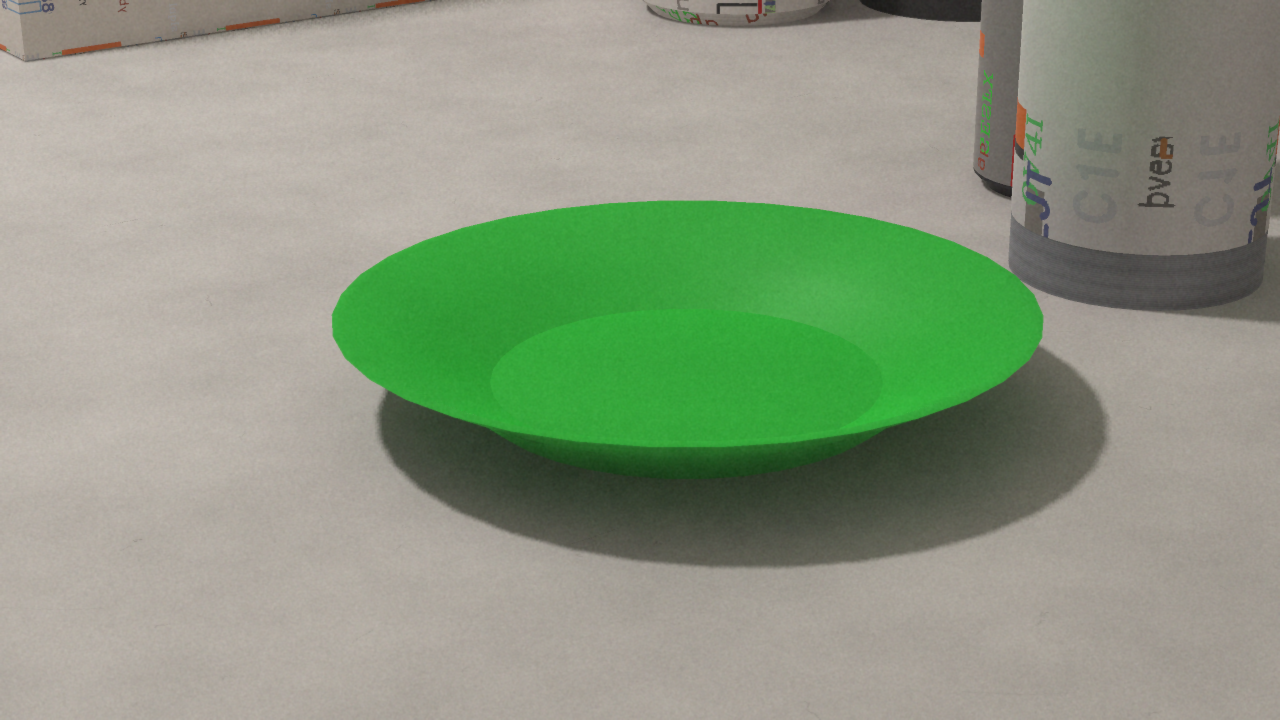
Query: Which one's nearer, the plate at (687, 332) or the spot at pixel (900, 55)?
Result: Looks like the plate at (687, 332).
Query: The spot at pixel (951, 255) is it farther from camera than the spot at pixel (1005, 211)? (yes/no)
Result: no
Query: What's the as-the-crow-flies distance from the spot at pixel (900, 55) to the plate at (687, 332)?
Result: That's roughly 31.9 centimetres.
